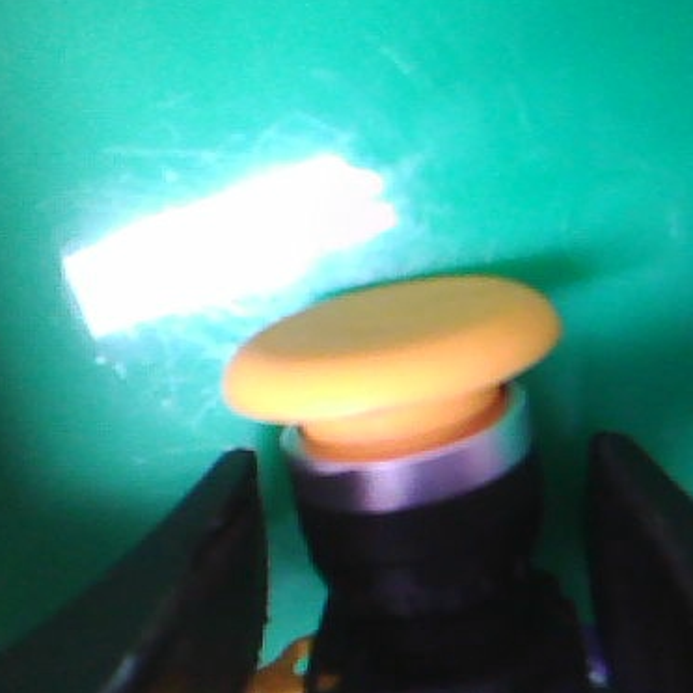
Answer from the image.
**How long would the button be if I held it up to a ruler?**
Maybe 3.8 cm.

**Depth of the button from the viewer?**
9.7 cm.

